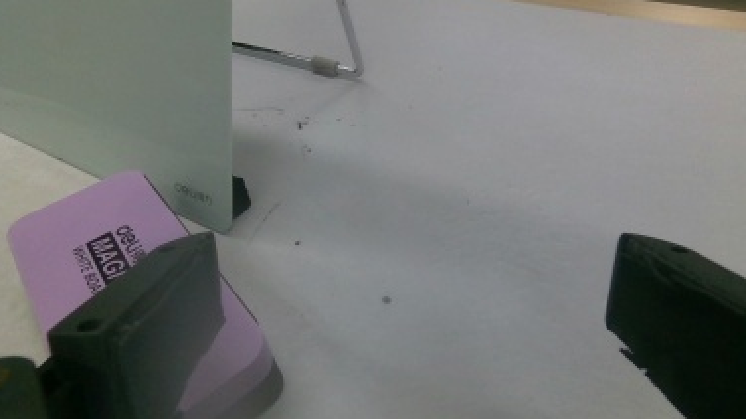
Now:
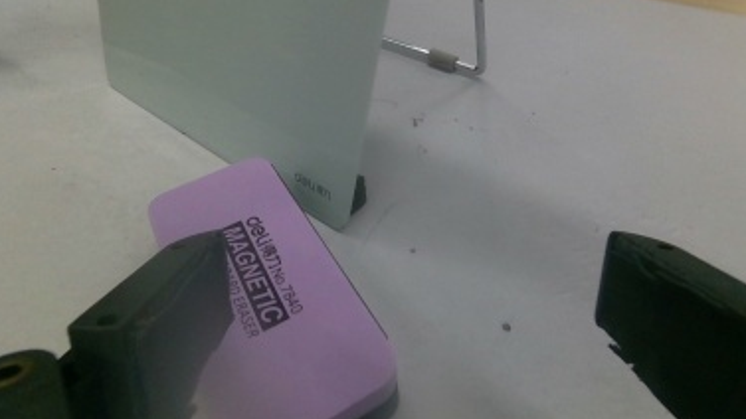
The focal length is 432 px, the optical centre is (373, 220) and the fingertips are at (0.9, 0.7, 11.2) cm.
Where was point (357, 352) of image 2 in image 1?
[225, 339]
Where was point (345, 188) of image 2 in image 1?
[223, 191]
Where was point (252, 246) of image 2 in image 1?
[121, 254]
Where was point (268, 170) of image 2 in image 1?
[140, 181]
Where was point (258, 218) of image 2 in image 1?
[128, 227]
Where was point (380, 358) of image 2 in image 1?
[248, 341]
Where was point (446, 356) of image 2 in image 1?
[329, 335]
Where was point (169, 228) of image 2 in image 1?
[30, 251]
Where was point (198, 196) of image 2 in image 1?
[65, 214]
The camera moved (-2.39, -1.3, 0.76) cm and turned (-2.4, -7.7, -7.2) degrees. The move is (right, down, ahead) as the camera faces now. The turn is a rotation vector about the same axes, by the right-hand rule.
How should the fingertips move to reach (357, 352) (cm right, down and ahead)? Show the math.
Same point in image 1: (225, 339)
Lens distortion: small
With the camera's turn undone = (225, 339) rotated by (2.4, 7.7, 7.2) degrees = (277, 301)
Shift in x = 277 − 357 = -80 px
Pixels from centre = 277 − 373 = -96 px
Depth = (focal length × move right − pixels from centre × move ahead) / shift = (432 × (-2.39) − (-96) × 0.76) / (-80) = (-1032.48 − (-72.96)) / (-80) = -959.52 / (-80) = 12.0 cm
Right of the camera = (x − centre x) × depth / focal length = (357 − 373) × 12.0 / 432 = -0.4 cm
Down from the camera = (y − centre y) × depth / focal length = (352 − 220) × 12.0 / 432 = 3.7 cm
From the fingertips = (right, down, depth) − fingertips = (-0.4, 3.7, 12.0) − (0.9, 0.7, 11.2) = (-1.3, 3.0, 0.8) cm
Between the fingers? no
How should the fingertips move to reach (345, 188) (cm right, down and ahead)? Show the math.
Same point in image 1: (223, 191)
Lens distortion: small
With the camera's turn undone = (223, 191) rotated by (2.4, 7.7, 7.2) degrees = (291, 160)
Shift in x = 291 − 345 = -54 px
Pixels from centre = 291 − 373 = -82 px
Depth = (focal length × move right − pixels from centre × move ahead) / shift = (432 × (-2.39) − (-82) × 0.76) / (-54) = (-1032.48 − (-62.32)) / (-54) = -970.16 / (-54) = 18.0 cm
Right of the camera = (x − centre x) × depth / focal length = (345 − 373) × 18.0 / 432 = -1.2 cm
Down from the camera = (y − centre y) × depth / focal length = (188 − 220) × 18.0 / 432 = -1.3 cm
From the fingertips = (right, down, depth) − fingertips = (-1.2, -1.3, 18.0) − (0.9, 0.7, 11.2) = (-2.1, -2.0, 6.8) cm
Between the fingers? no
